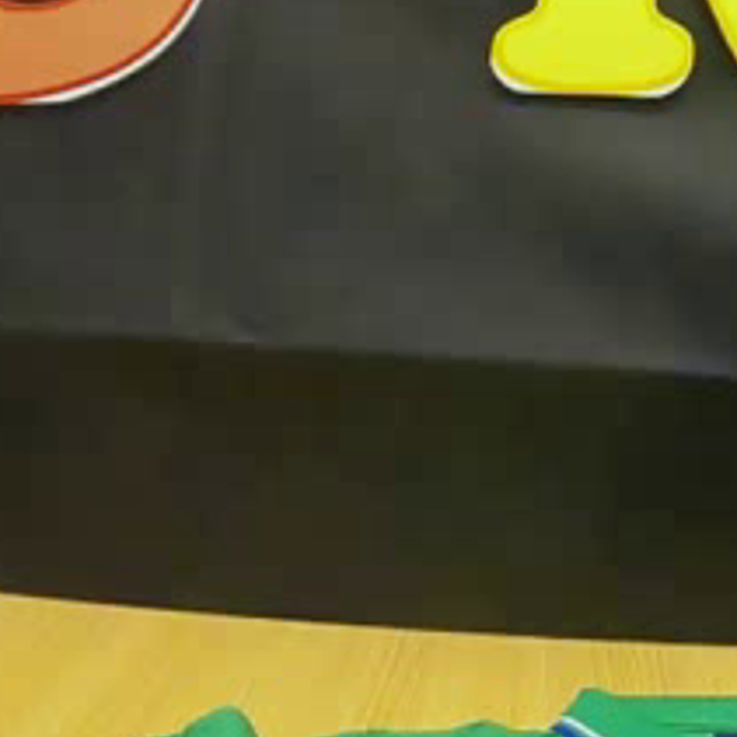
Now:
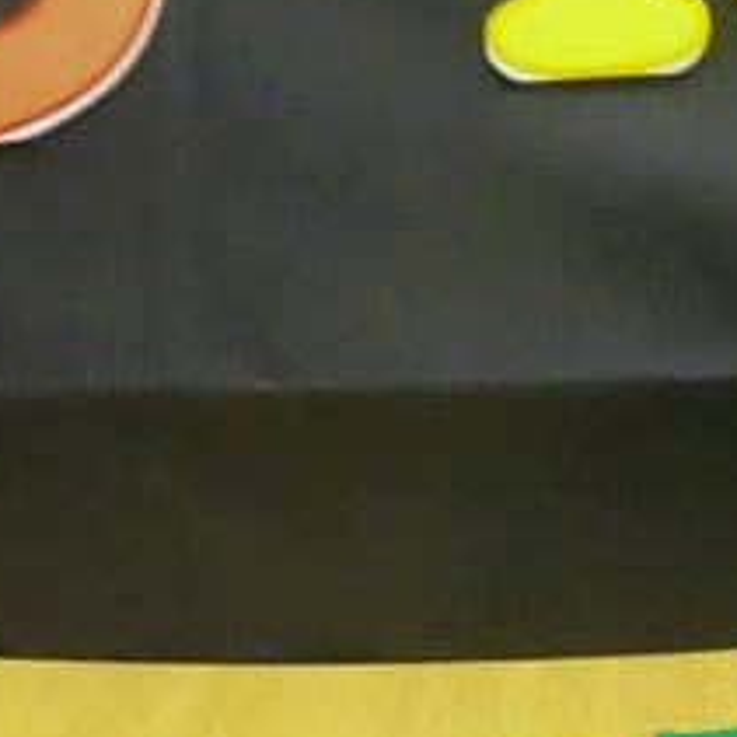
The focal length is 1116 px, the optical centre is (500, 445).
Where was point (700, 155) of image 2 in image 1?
[672, 172]
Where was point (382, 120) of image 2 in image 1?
[389, 115]
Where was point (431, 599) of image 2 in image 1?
[380, 558]
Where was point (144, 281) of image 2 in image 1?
[160, 239]
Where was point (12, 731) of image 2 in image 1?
out of view
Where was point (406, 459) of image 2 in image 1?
[375, 422]
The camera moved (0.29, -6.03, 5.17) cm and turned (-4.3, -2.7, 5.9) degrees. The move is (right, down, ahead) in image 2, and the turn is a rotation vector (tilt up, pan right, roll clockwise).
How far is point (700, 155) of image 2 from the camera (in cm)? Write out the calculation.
In image 1: (672, 172)
Lens distortion: too large to triangulate
Estimated depth: about 49.3 cm
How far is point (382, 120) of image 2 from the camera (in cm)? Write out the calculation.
In image 1: (389, 115)
Lens distortion: too large to triangulate
Estimated depth: about 50.1 cm
